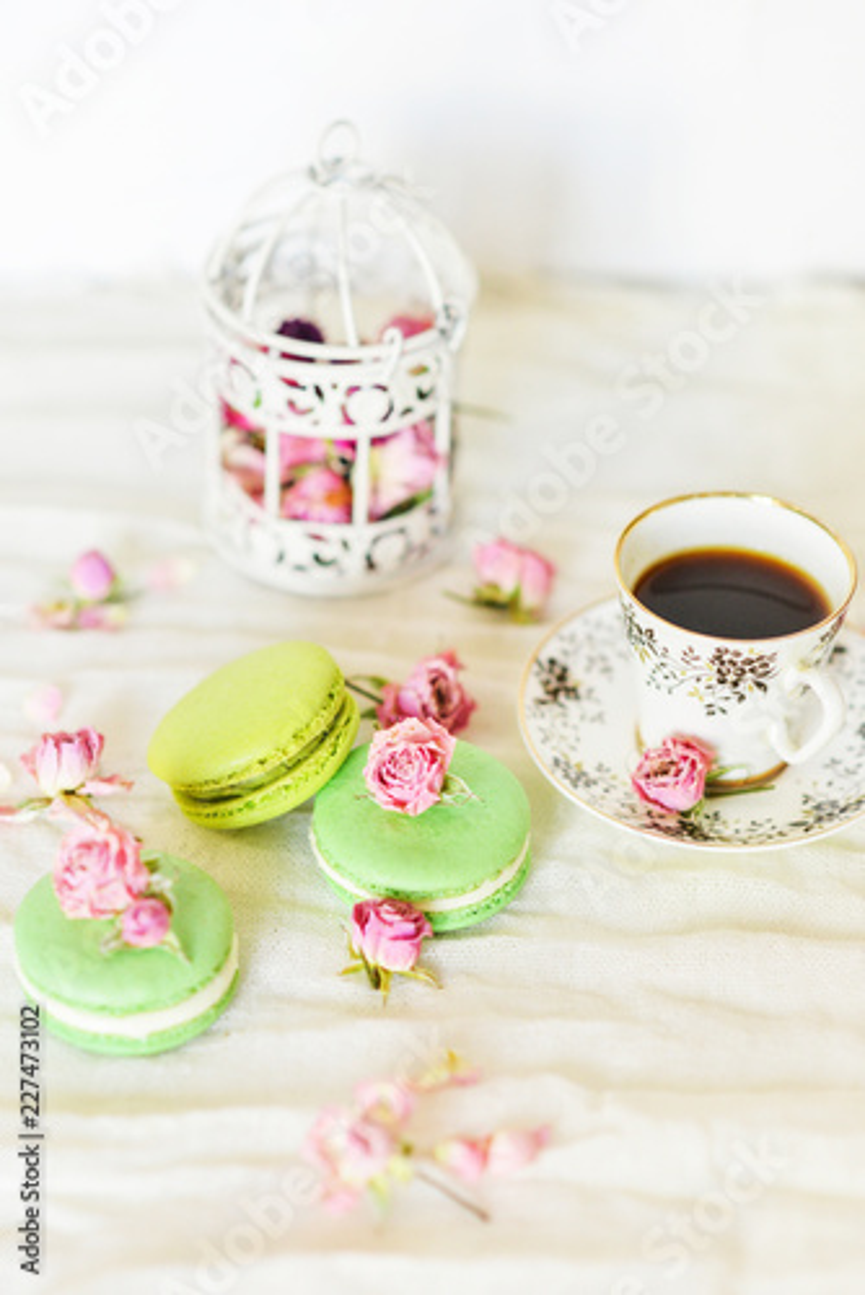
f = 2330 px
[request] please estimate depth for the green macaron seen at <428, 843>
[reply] 50.7 cm
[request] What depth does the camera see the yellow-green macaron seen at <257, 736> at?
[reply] 51.7 cm
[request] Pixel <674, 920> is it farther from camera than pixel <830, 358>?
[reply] no
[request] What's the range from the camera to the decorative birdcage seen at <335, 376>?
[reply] 57.4 cm
